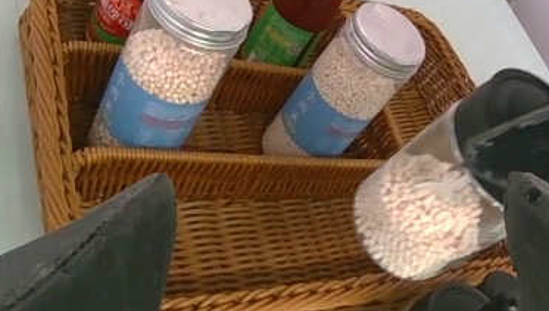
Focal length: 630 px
> Please identify which of the bottle at (427, 208) and the surface at (225, 173) is nearest the camera.
A: the surface at (225, 173)
B: the bottle at (427, 208)
B
> Report the depth value at the surface at (402, 298).
A: 45.6 cm
B: 21.3 cm
C: 10.0 cm
A
> how far apart the surface at (168, 70) and the bottle at (427, 208)
A: 30.6 cm
B: 16.4 cm
B
> The surface at (197, 127) or the surface at (539, 149), which one's closer?
A: the surface at (197, 127)
B: the surface at (539, 149)
B
> So how far away from us is the surface at (306, 182) in this picture?
A: 47.6 cm
B: 23.2 cm
A
> Report the depth value at the surface at (168, 70).
A: 20.1 cm
B: 11.2 cm
C: 64.6 cm
D: 36.0 cm
D
> Based on this photo, what's the distance between the surface at (306, 182) and the surface at (402, 298)?
A: 10.9 cm
B: 5.6 cm
A
